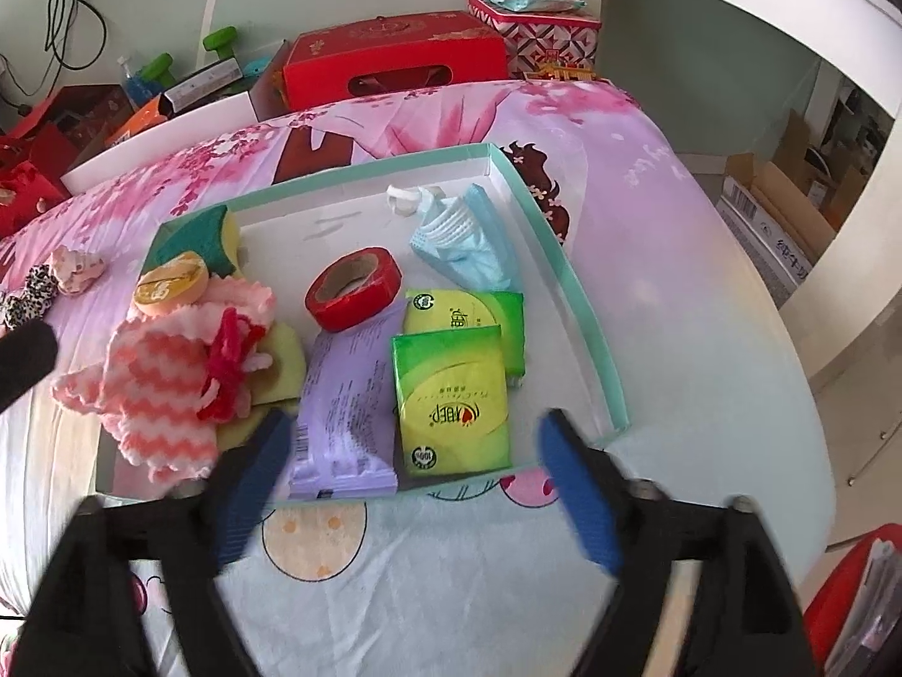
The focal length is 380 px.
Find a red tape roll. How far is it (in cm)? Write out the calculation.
Location: (334, 310)
Edges: (313, 316), (395, 261)
Size in pixels = √((395 − 313)² + (316 − 261)²) = 99 px
True size ≈ 5.4 cm
Distance = focal length × true size ÷ size in pixels = 380 × 5.4 ÷ 99 = 20.7 cm
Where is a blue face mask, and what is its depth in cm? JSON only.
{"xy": [462, 241], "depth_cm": 18.0}
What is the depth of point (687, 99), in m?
0.759
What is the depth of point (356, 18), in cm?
59.6
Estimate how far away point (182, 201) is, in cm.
34.7
